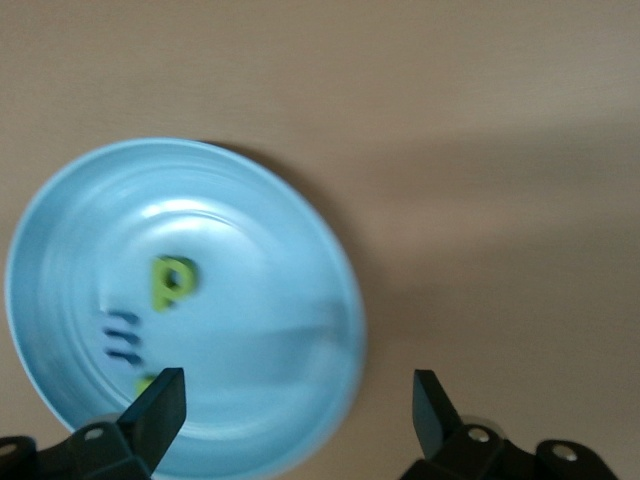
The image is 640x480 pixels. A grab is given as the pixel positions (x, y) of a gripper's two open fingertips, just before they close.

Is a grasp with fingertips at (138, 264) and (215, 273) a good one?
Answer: Yes

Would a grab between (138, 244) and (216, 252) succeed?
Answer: No

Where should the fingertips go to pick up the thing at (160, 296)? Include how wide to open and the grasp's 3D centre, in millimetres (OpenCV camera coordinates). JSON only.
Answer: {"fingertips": [[139, 279], [213, 290]], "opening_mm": 45, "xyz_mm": [-85, 24, 224]}

